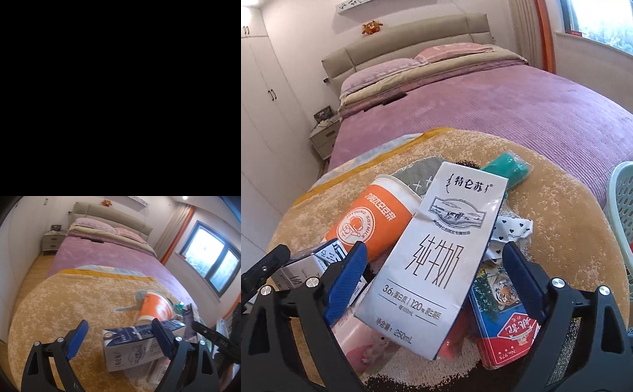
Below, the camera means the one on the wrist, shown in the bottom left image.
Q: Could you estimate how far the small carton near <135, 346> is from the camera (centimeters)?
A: 9 cm
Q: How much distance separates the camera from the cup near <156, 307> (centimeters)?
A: 19 cm
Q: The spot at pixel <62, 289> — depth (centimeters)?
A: 17 cm
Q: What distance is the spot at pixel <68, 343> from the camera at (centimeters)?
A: 6 cm
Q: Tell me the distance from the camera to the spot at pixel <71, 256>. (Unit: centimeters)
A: 61 cm
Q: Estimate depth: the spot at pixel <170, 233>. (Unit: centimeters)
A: 180 cm
